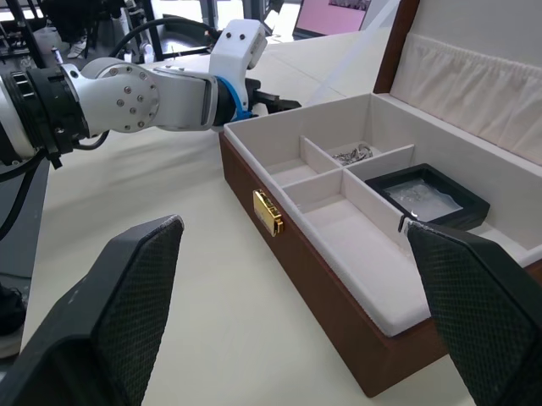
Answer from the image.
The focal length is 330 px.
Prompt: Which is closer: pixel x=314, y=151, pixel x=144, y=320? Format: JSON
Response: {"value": "pixel x=144, y=320"}

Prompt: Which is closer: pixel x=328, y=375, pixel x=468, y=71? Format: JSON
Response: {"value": "pixel x=328, y=375"}

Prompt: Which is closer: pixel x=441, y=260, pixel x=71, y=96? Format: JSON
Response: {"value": "pixel x=441, y=260"}

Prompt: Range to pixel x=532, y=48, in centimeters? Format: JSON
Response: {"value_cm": 23.1}

